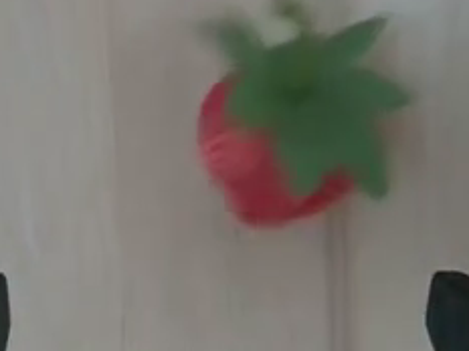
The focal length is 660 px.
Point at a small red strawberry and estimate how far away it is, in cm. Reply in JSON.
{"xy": [292, 150], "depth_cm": 12.2}
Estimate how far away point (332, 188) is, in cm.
12.7
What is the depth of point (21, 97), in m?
0.161
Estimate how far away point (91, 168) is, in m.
0.156
